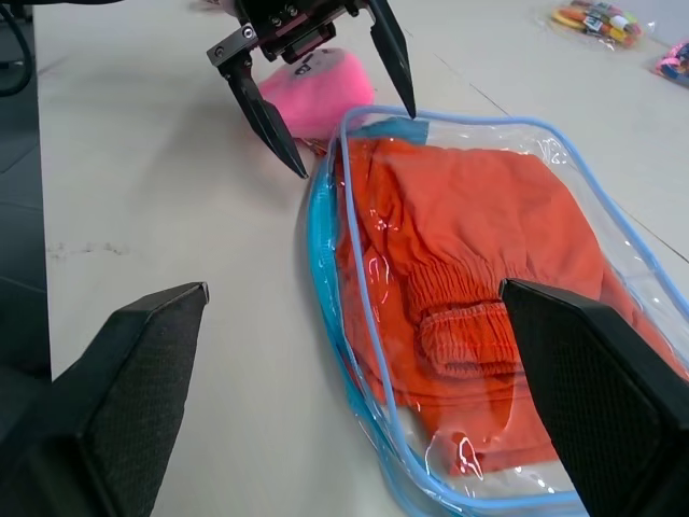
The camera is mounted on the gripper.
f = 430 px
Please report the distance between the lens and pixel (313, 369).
I'd estimate 0.208 meters.

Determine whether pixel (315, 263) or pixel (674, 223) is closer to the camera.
Pixel (315, 263) is closer to the camera.

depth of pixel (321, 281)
Looks like 0.226 meters.

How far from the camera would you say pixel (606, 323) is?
Estimated at 0.069 meters.

